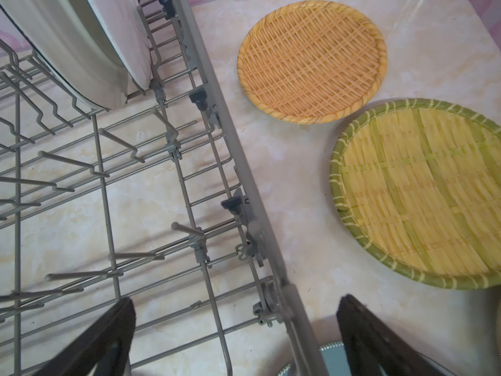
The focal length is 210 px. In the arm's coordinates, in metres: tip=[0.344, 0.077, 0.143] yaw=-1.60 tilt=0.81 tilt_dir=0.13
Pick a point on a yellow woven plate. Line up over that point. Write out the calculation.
Yellow woven plate: at (433, 176)
Spot straight below the gripper: (252, 284)
Gap right in the image ≈ 0.187 m
Gap up in the image ≈ 0.096 m
Image right, in the arm's axes = (cos(yaw), sin(yaw)) = (cos(-1.60), sin(-1.60)) = (-0.029, -1.000)
Image up, in the arm's axes = (-sin(yaw), cos(yaw)) = (1.000, -0.029)
Move = gap right × image right + gap up × image up = 0.187 × (-0.029, -1.000) + 0.096 × (1.000, -0.029) = (0.091, -0.190) m
Goal = tip + move = (0.344, 0.077) + (0.091, -0.190) = (0.435, -0.113) m
Length of the move = √(0.091² + (-0.190)²) = 0.211 m
Lined up already (within 0.02 m)? 0.211 ≥ 0.02, so no
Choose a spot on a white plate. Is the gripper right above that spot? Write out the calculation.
White plate: at (76, 50)
Spot straight below the gripper: (252, 284)
Gap right in the image ≈ -0.116 m
Gap up in the image ≈ 0.160 m
Image right, in the arm's axes = (cos(yaw), sin(yaw)) = (cos(-1.60), sin(-1.60)) = (-0.029, -1.000)
Image up, in the arm's axes = (-sin(yaw), cos(yaw)) = (1.000, -0.029)
Move = gap right × image right + gap up × image up = -0.116 × (-0.029, -1.000) + 0.160 × (1.000, -0.029) = (0.163, 0.111) m
Goal = tip + move = (0.344, 0.077) + (0.163, 0.111) = (0.507, 0.188) m
Length of the move = √(0.163² + 0.111²) = 0.197 m
Lined up (within 0.02 m)? 0.197 ≥ 0.02, so no
